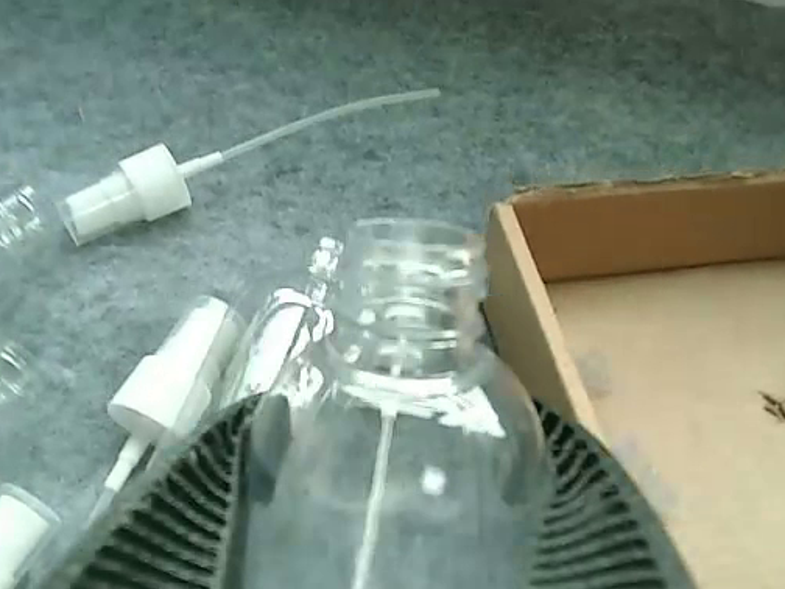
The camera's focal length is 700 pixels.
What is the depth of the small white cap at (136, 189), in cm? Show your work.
Actual size ~ 4.1 cm
Edges: (63, 219), (180, 172)
Size in pixels = sqrt((180 - 63)**2 + (219 - 172)**2) = 126 px
Depth = focal length * actual size / size in pixels = 700 * 4.1 / 126 = 22.8 cm
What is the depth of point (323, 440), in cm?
9.4
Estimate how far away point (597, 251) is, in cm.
23.7
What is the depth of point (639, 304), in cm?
24.2
